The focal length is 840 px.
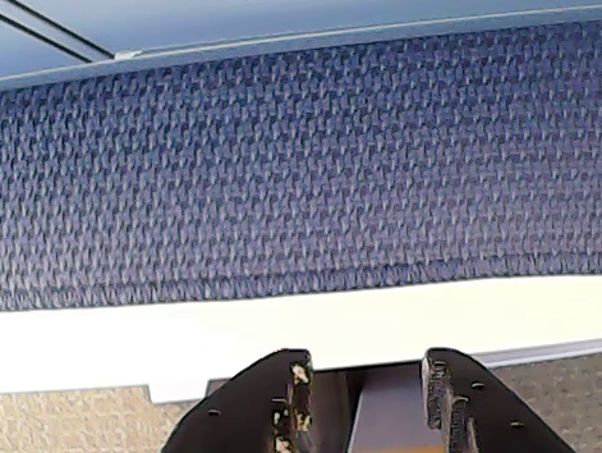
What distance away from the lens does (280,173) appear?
1.078 feet

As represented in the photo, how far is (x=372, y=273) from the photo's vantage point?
1.088 ft

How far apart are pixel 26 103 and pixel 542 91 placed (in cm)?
20.4

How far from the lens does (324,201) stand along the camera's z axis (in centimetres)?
32.8

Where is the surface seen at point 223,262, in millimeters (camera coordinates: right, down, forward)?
(-31, 14, 336)

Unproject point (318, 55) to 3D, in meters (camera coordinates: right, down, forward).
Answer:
(0.007, -0.066, 0.323)

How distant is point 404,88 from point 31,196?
0.511ft

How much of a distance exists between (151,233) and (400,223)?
0.325ft

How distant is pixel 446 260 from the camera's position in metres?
0.33

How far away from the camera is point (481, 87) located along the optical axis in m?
0.32

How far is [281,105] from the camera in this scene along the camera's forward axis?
326 mm

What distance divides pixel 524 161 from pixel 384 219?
5.9cm

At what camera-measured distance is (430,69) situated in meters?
0.32

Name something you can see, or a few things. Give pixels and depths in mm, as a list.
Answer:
- blue carpet strip (321, 165): 327 mm

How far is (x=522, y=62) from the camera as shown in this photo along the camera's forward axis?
31.5 cm
